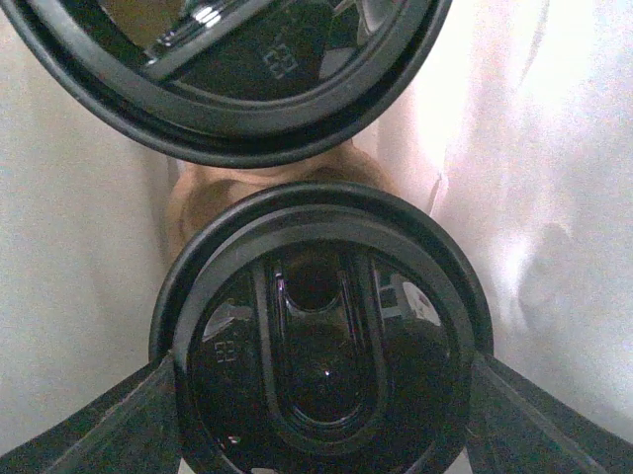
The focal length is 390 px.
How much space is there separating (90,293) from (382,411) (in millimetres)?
165

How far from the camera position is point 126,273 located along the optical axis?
201mm

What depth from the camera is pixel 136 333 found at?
20.6 centimetres

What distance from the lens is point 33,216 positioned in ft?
0.598

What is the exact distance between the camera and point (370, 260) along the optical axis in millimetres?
96

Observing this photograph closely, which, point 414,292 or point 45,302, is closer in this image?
point 414,292

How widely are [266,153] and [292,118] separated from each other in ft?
0.037

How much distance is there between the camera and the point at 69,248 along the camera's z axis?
0.190m

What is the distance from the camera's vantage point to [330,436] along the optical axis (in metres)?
0.096

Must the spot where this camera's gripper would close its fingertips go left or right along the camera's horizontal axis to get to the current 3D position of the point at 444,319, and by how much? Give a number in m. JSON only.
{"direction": "right", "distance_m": 0.030}

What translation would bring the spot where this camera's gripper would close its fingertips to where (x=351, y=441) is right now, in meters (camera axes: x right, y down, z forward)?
(0.007, 0.018, 0.001)

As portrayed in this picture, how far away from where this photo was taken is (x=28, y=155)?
7.02 inches

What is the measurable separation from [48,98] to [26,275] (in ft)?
0.277

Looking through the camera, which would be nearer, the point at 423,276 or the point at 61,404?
the point at 423,276

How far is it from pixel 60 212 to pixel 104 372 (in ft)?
0.281

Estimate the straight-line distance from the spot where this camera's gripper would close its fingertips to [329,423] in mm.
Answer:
13

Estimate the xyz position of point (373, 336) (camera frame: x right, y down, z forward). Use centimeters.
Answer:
(1.5, 2.4, 9.6)

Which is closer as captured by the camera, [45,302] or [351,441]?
[351,441]

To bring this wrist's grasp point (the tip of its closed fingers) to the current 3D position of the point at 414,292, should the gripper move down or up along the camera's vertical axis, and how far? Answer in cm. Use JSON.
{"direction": "up", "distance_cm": 2.0}

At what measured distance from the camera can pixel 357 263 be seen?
0.316ft

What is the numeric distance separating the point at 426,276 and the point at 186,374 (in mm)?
64

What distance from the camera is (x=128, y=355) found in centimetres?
20.6

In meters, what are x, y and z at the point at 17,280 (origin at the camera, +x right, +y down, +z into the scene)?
(-0.140, 0.020, 0.181)

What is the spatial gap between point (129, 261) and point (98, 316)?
3.2cm

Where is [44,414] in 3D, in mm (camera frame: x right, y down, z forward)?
(-134, 88, 191)
